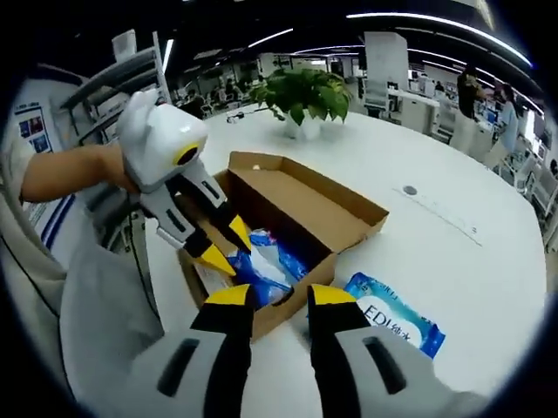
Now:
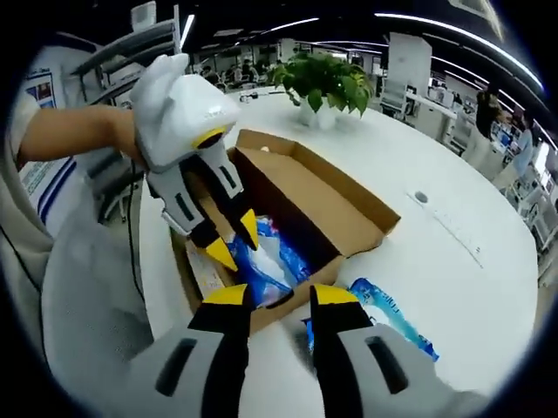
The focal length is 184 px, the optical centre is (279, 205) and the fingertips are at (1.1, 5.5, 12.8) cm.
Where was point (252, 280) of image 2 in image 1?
[256, 284]
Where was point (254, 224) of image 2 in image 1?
[244, 229]
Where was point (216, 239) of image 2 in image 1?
[209, 246]
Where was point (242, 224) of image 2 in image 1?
[232, 229]
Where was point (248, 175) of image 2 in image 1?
[243, 194]
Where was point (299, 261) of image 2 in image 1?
[299, 265]
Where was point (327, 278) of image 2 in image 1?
[324, 275]
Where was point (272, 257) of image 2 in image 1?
[273, 263]
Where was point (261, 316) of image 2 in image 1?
[268, 315]
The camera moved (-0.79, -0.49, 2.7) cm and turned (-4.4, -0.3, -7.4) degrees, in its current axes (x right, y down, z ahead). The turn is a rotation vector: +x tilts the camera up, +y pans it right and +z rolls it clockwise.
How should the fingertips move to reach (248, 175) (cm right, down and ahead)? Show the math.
In image 1: (243, 194)
Lens distortion: small
Without the rotation = (243, 194) rotated by (4.4, 0.3, 7.4) degrees = (246, 175)
Parallax in x = 246 - 248 = -2 px, too small to triangulate
Estimated depth ≈ 32.3 cm
Right of the camera = (x - centre x) · depth / focal length = (248 - 279) · 32.3 / 184 = -5.4 cm
Down from the camera = (y - centre y) · depth / focal length = (175 - 205) · 32.3 / 184 = -5.3 cm
From the fingertips = (right, down, depth) - fingertips = (-5.4, -5.3, 32.3) - (1.1, 5.5, 12.8) = (-6.5, -10.8, 19.5) cm
Between the fingers? no
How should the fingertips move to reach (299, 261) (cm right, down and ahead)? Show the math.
In image 1: (299, 265)
Lens distortion: small
Without the rotation = (299, 265) rotated by (4.4, 0.3, 7.4) degrees = (293, 252)
Parallax in y = 252 - 261 = -9 px, too small to triangulate
Estimated depth ≈ 22.5 cm
Right of the camera ≈ 2.5 cm
Down from the camera ≈ 7.2 cm
From the fingertips = (right, down, depth) - fingertips = (2.5, 7.2, 22.5) - (1.1, 5.5, 12.8) = (1.4, 1.7, 9.7) cm
Between the fingers? no
